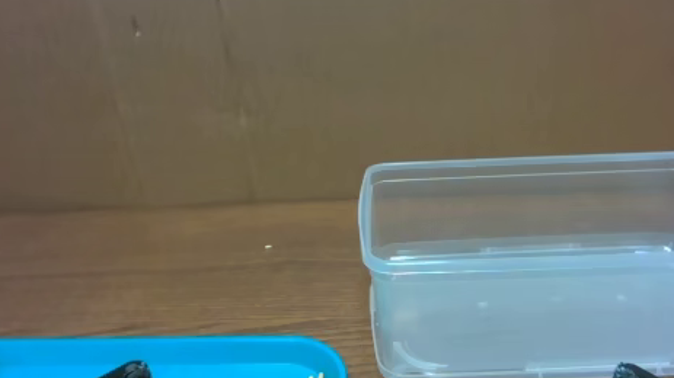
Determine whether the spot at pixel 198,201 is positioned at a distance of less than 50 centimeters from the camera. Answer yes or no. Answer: No
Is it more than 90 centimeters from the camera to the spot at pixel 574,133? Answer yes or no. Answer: No
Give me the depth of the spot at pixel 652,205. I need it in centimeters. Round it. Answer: 43 centimeters
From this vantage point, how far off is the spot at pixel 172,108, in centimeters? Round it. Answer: 61 centimeters
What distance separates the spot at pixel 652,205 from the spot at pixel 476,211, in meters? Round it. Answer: 0.17 meters
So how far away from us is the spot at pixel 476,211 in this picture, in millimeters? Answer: 447 millimeters
